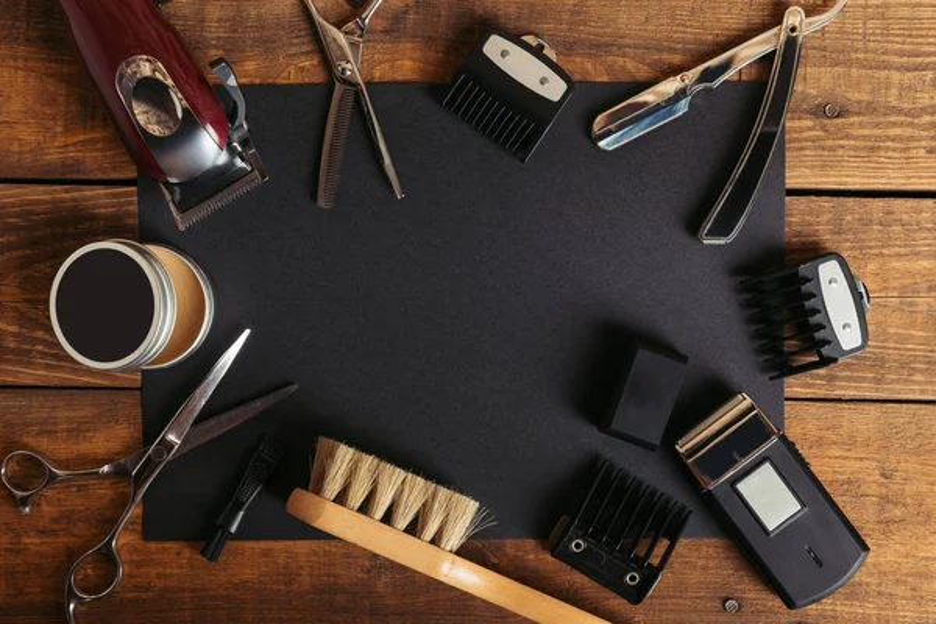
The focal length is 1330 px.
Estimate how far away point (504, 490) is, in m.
0.629
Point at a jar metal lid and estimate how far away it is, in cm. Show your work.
Location: (158, 306)
Endpoints: (124, 241), (125, 368)
Apparent size = sqrt((125 - 124)**2 + (368 - 241)**2) = 127 px
Physical size ~ 5.5 cm
Distance = focal length * physical size / apparent size = 1330 * 5.5 / 127 = 57.6 cm
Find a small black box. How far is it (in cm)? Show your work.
Location: (645, 393)
Endpoints: (629, 440), (662, 348)
Apparent size = sqrt((662 - 629)**2 + (440 - 348)**2) = 98 px
Physical size ~ 4.5 cm
Distance = focal length * physical size / apparent size = 1330 * 4.5 / 98 = 61.1 cm
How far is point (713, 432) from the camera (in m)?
0.616
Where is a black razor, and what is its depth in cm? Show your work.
Location: (772, 503)
Endpoints: (709, 417), (836, 588)
Apparent size = sqrt((836 - 709)**2 + (588 - 417)**2) = 213 px
Physical size ~ 9.9 cm
Distance = focal length * physical size / apparent size = 1330 * 9.9 / 213 = 61.8 cm
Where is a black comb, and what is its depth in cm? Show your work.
Location: (621, 534)
Endpoints: (582, 573), (660, 492)
Apparent size = sqrt((660 - 582)**2 + (573 - 492)**2) = 112 px
Physical size ~ 5.2 cm
Distance = focal length * physical size / apparent size = 1330 * 5.2 / 112 = 61.8 cm
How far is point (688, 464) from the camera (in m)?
0.615
